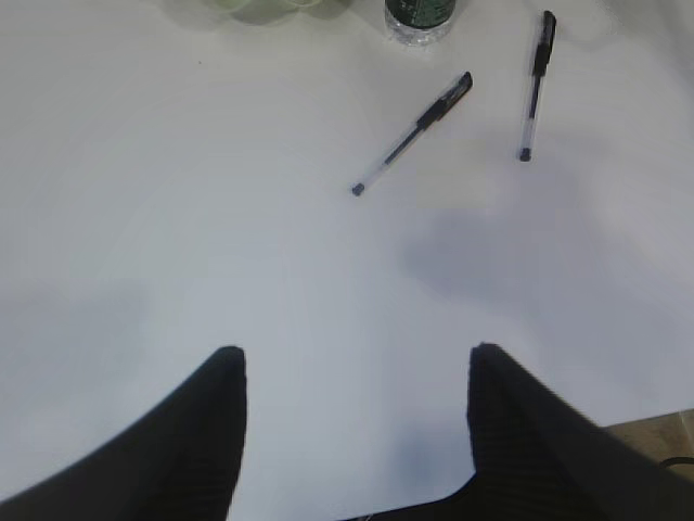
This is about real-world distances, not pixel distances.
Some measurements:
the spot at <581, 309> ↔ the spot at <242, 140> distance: 12 in
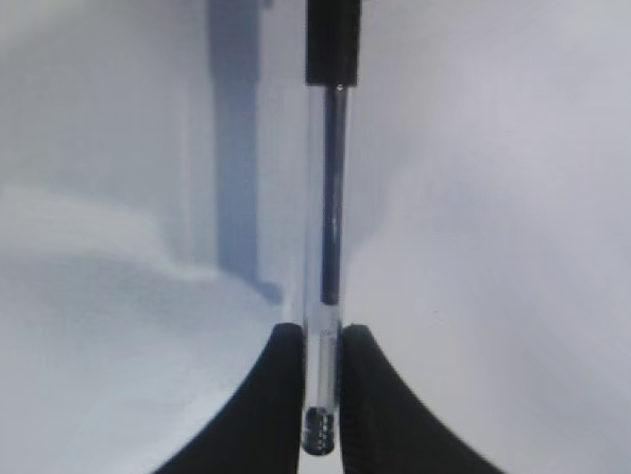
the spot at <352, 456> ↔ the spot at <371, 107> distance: 3 in
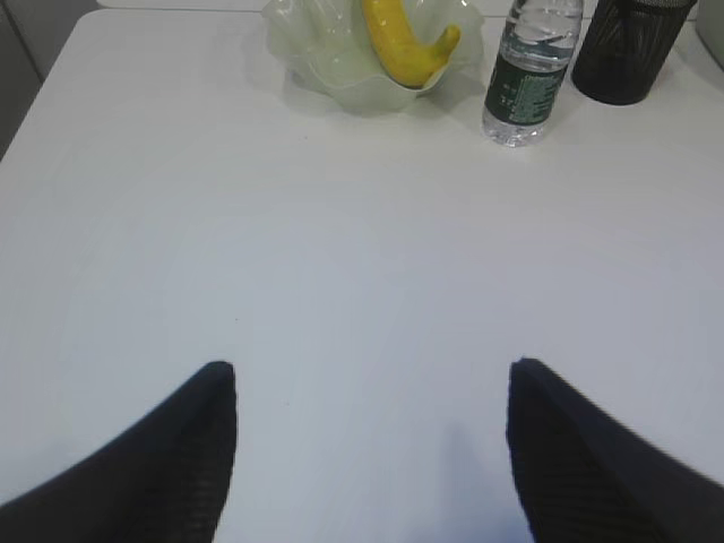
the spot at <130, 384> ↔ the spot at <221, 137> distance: 10 in
